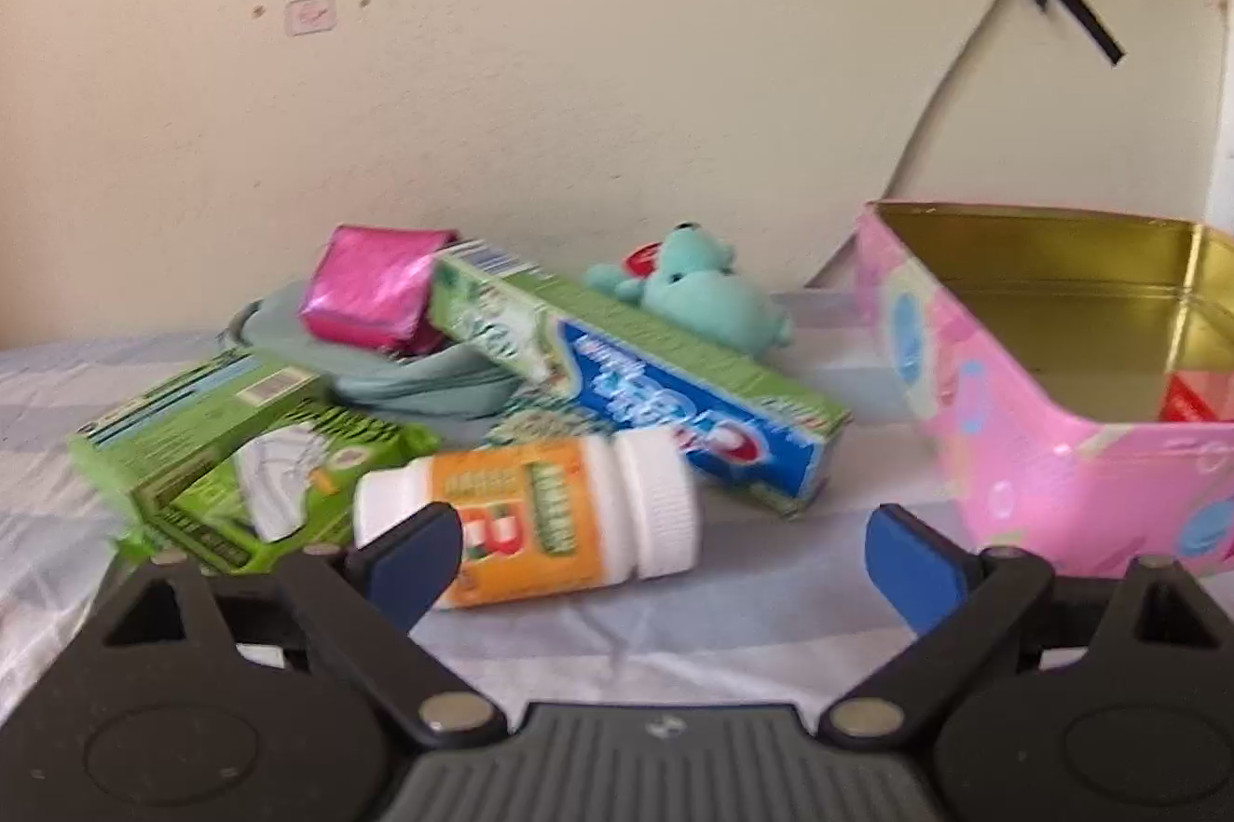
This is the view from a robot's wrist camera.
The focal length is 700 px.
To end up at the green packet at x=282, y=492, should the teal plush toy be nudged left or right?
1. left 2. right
1

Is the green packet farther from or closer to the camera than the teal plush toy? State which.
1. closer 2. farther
1

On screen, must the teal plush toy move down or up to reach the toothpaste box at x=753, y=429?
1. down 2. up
1

